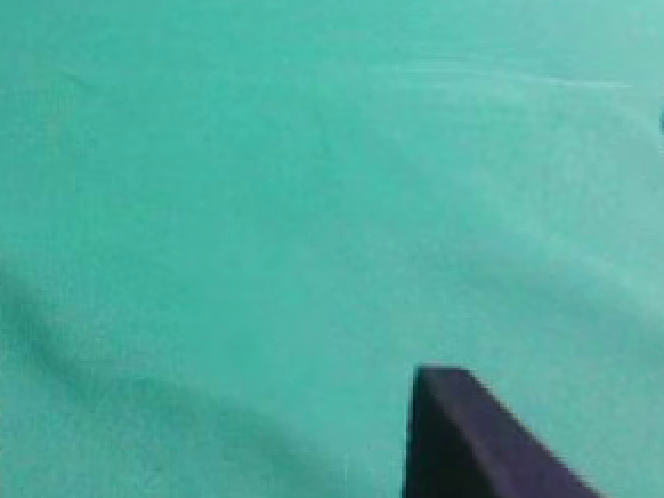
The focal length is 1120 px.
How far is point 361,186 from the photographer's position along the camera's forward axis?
312mm

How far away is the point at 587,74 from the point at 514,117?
0.036 metres

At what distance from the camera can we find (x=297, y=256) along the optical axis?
290 millimetres

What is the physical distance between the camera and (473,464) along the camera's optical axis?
101 mm

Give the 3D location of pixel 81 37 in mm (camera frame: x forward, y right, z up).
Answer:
(347, -79, 67)

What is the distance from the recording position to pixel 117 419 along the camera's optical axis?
0.811 ft

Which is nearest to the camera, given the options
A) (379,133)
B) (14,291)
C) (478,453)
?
(478,453)

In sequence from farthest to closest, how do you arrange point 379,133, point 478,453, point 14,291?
point 379,133 → point 14,291 → point 478,453

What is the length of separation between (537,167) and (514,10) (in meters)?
0.083

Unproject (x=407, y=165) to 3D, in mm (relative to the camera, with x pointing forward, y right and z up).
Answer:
(320, 21, 24)

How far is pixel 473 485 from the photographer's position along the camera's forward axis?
0.100m

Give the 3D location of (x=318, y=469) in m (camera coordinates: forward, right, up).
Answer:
(0.246, -0.003, -0.047)

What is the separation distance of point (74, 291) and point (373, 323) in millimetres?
73

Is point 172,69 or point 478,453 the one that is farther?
point 172,69

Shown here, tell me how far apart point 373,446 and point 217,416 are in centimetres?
3.4

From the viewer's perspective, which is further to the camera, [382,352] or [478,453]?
[382,352]

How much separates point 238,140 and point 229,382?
0.087 metres

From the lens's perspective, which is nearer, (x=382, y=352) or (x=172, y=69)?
(x=382, y=352)

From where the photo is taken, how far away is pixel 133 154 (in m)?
0.311

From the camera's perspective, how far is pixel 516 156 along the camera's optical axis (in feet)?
1.081

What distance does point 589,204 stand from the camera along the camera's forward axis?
1.042ft

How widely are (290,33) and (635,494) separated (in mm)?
179

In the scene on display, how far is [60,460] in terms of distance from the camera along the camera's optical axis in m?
0.238
